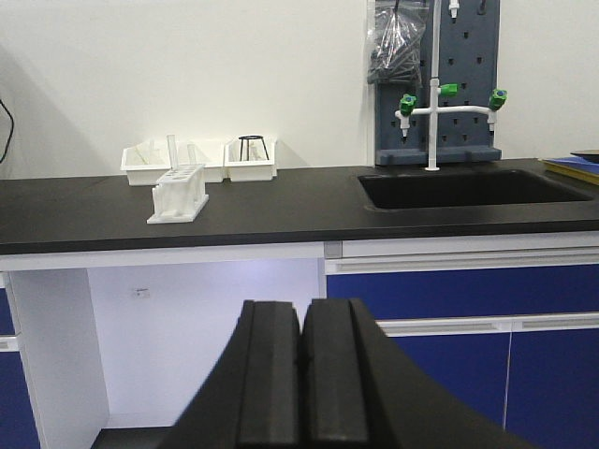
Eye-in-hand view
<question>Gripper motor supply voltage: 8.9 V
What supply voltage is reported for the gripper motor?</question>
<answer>The gripper motor supply voltage is 8.9 V.</answer>
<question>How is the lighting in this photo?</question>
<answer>Bright and fairly even.</answer>
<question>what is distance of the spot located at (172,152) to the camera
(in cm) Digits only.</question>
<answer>111</answer>
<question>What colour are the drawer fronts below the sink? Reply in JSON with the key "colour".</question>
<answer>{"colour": "blue"}</answer>
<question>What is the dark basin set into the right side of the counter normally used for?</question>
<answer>It is a sink, normally used for washing things and draining away water.</answer>
